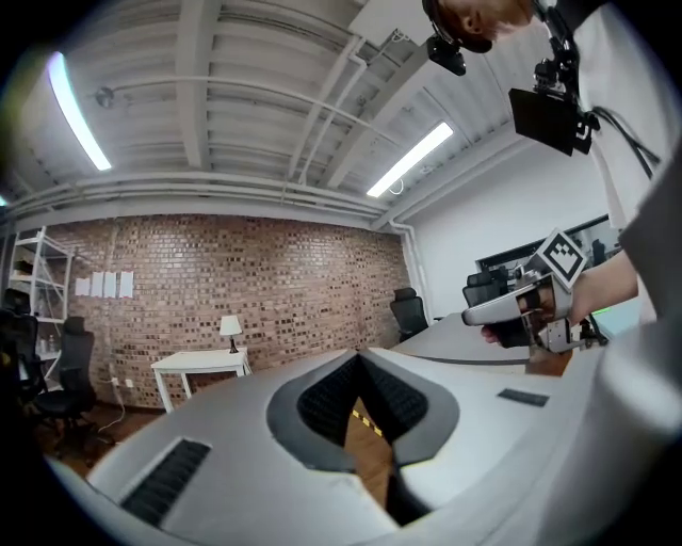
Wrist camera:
Input: From the camera, how far is the surface at (432, 235)?
(a) 4.1 ft
(b) 8.6 ft
Output: b
Input: How much farther away does the surface at (252, 166) sit than the surface at (265, 139)?
(a) 2.8 ft
(b) 1.7 ft
(c) 1.0 ft
Output: c
Input: Compare the depth of the surface at (469, 164) and the surface at (461, 306). Which is farther?
(a) the surface at (469, 164)
(b) the surface at (461, 306)
Output: b
Input: Straight-line distance, the surface at (265, 139) to the surface at (473, 228)?
(a) 14.1 ft
(b) 20.0 ft
(c) 9.9 ft
Output: c
Input: Could you tell me how far apart the surface at (432, 235) and the surface at (461, 306) really are?
(a) 2.6 ft
(b) 4.3 ft
(c) 7.1 ft
(d) 1.6 ft
Output: b
Input: How far from the camera would you say the surface at (466, 284) is?
(a) 12.6 ft
(b) 7.2 ft
Output: b
Input: How far into the scene is the surface at (473, 228), counting from the camera?
(a) 3.8 ft
(b) 6.8 ft
Output: b
Input: Please determine how far apart the surface at (252, 166) and the surface at (469, 164) are.
(a) 8.9 ft
(b) 12.8 ft
(c) 18.3 ft
Output: a
